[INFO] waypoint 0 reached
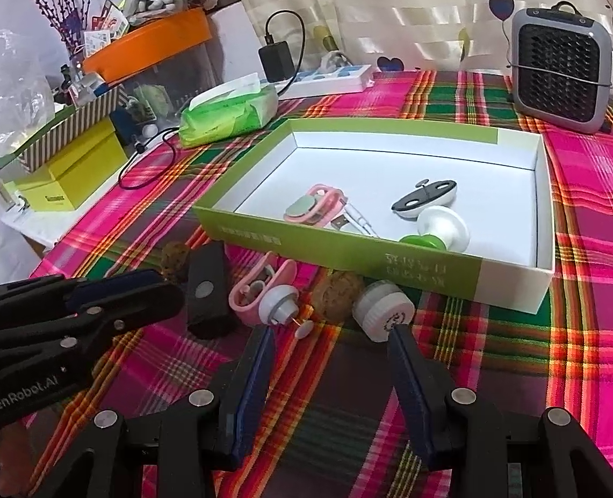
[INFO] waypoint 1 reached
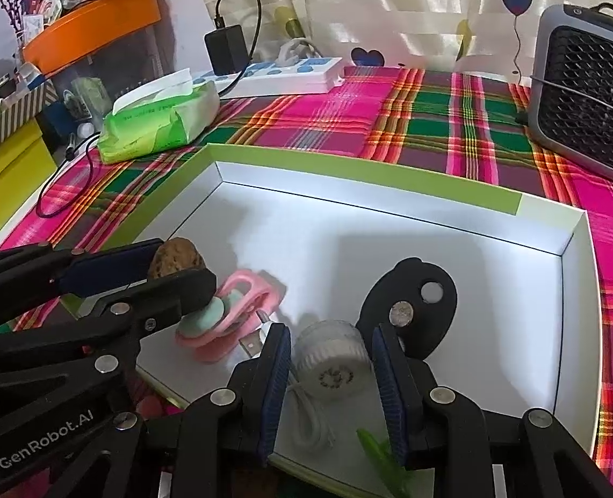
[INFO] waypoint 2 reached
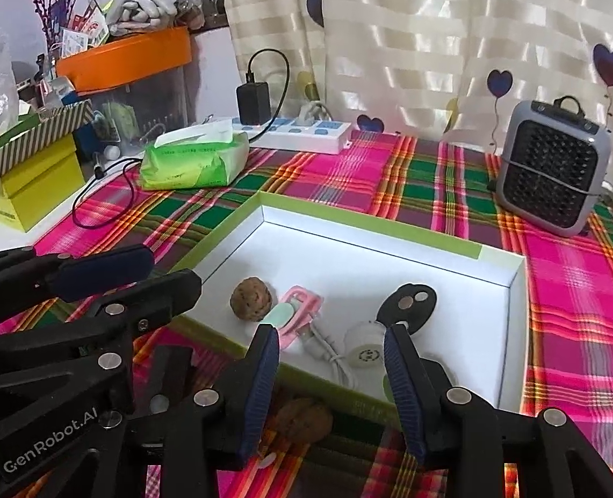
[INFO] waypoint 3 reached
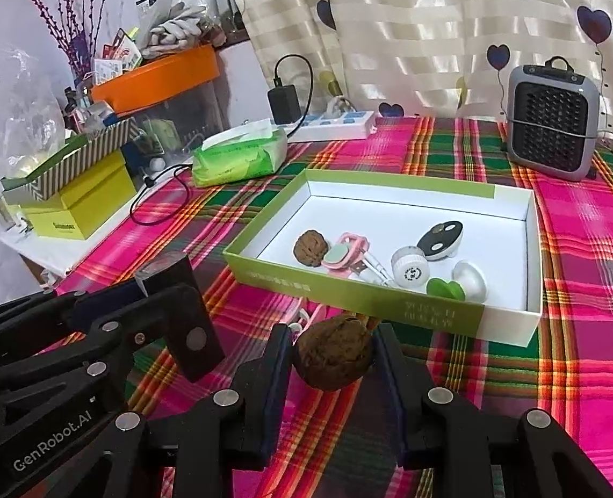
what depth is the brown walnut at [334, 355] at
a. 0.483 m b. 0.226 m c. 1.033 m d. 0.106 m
d
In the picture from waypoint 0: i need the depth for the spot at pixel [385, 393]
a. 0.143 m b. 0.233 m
a
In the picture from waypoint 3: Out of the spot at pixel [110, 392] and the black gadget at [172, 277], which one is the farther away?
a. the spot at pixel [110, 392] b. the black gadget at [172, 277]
b
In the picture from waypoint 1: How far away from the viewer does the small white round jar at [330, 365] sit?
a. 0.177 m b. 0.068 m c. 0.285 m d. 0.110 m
d
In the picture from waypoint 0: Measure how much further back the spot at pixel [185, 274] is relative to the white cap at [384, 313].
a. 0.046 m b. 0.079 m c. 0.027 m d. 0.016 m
b
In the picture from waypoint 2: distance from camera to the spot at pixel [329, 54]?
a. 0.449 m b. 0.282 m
a
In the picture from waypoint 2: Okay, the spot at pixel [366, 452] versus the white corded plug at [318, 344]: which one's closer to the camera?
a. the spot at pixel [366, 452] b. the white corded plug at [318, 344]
a
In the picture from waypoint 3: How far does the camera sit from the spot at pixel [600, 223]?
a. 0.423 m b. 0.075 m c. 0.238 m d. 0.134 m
c
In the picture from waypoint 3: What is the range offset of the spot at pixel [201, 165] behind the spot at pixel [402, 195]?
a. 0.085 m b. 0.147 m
b
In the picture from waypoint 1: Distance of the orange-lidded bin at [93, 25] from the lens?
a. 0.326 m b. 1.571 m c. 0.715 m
a
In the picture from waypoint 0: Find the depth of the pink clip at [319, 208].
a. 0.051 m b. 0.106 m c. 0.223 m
c
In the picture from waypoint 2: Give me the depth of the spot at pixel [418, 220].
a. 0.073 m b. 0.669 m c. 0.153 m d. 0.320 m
d
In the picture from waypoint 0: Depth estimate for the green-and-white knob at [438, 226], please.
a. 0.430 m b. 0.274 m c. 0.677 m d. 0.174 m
d
